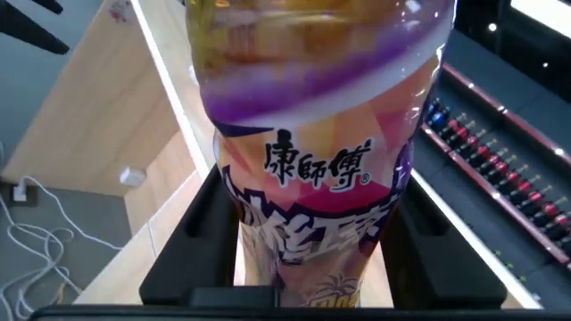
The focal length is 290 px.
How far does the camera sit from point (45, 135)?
44.30 inches

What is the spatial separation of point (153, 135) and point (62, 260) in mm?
616

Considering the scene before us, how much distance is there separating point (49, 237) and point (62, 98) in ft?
1.893

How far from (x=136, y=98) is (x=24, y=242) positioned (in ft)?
2.288

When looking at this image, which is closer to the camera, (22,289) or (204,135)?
(204,135)

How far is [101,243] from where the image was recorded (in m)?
1.309

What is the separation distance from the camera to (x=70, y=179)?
131.7 cm

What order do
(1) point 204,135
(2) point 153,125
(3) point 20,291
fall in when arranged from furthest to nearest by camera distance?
(2) point 153,125 → (3) point 20,291 → (1) point 204,135

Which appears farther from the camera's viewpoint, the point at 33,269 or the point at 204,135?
the point at 33,269

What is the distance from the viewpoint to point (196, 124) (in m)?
0.433

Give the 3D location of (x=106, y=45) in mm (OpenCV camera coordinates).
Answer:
(-612, -403, 996)

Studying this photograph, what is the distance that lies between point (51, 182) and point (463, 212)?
2.261 meters

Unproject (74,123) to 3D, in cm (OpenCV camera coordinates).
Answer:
(-82.8, -15.2, 114.3)

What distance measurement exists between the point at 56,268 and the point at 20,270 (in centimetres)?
10.6

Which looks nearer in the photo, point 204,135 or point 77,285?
point 204,135

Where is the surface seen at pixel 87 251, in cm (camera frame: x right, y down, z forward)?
(-84.3, 38.7, 124.5)

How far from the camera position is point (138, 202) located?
146.6 cm

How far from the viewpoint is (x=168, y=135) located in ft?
4.567

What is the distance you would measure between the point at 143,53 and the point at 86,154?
0.542 metres

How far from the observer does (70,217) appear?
130.8cm

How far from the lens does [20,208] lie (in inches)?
47.11

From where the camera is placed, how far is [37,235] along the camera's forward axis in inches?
45.87

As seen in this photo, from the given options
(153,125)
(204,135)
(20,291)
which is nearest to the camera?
(204,135)
